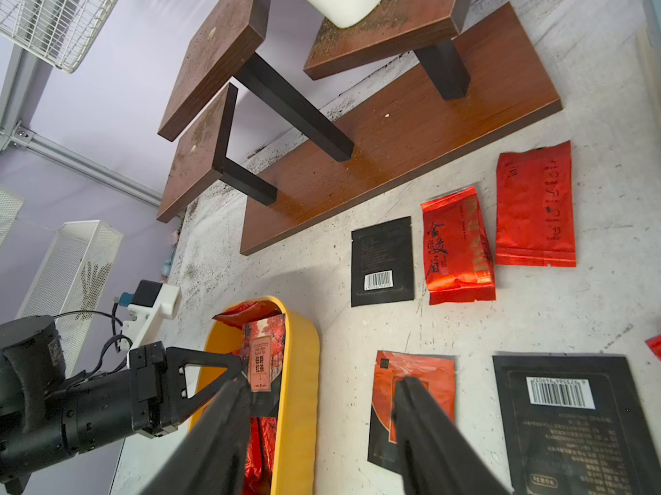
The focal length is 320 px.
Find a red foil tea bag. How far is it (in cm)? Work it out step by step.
Location: (535, 211)
Edges: (530, 150), (536, 265)
Span in the image = √((536 − 530)² + (265 − 150)²) = 115 px
True span ≈ 9.8 cm
Distance = focal length × true span ÷ span in the image = 320 × 9.8 ÷ 115 = 27.3 cm
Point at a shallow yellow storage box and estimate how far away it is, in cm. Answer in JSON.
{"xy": [297, 418], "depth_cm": 30.5}
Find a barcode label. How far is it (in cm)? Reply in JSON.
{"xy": [566, 392], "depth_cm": 21.3}
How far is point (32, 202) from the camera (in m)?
0.680
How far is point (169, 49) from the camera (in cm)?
49.5
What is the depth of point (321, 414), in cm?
33.8
